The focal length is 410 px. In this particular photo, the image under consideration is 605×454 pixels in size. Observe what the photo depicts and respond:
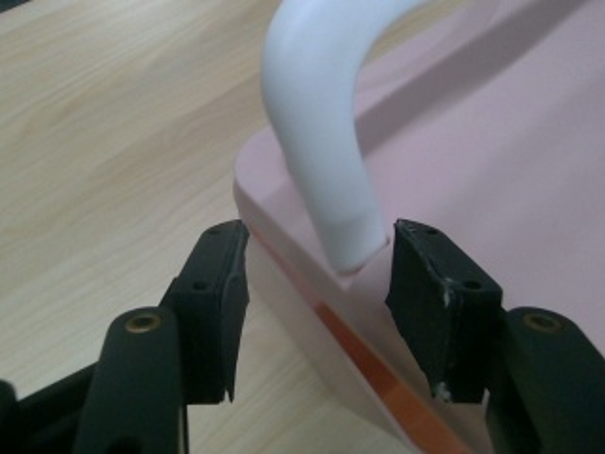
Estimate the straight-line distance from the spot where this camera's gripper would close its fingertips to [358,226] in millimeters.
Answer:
13

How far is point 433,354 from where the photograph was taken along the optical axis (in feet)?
0.271

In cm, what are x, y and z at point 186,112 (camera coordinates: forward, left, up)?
(33.3, 9.7, 9.5)

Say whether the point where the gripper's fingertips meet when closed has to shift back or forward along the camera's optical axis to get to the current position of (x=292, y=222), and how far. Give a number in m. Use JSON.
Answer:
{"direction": "forward", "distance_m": 0.051}

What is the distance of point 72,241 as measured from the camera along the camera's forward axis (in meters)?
0.288

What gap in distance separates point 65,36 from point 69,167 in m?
0.123

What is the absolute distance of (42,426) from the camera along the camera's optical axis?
60 mm

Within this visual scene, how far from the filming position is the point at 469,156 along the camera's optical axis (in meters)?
0.196

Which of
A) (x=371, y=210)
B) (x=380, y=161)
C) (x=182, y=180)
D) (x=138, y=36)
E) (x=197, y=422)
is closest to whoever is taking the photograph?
(x=371, y=210)

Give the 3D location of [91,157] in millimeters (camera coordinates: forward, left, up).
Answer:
(308, 164, 54)

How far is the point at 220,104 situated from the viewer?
1.119ft

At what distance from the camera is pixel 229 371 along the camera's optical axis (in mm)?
80

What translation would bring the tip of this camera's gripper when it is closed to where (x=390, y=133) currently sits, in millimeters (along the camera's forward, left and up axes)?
(85, -38, 51)

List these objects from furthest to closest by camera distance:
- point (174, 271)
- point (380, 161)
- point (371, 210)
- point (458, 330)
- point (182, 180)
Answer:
point (182, 180), point (174, 271), point (380, 161), point (371, 210), point (458, 330)

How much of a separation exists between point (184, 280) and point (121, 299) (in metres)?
0.234

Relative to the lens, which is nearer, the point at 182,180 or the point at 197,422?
the point at 197,422

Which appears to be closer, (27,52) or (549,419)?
(549,419)

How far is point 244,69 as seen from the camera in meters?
0.355

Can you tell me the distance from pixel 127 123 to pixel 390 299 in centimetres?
28.6

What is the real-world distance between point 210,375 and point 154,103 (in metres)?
0.305

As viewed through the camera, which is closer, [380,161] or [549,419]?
[549,419]

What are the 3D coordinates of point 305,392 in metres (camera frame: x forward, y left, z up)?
(0.287, -0.002, -0.116)

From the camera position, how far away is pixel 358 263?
130mm

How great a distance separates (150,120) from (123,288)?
137 millimetres

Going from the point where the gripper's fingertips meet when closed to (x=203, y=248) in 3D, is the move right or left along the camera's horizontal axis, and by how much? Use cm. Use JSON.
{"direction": "left", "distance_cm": 2.6}

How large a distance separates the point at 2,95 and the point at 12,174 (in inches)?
2.80

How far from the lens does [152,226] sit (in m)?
0.301
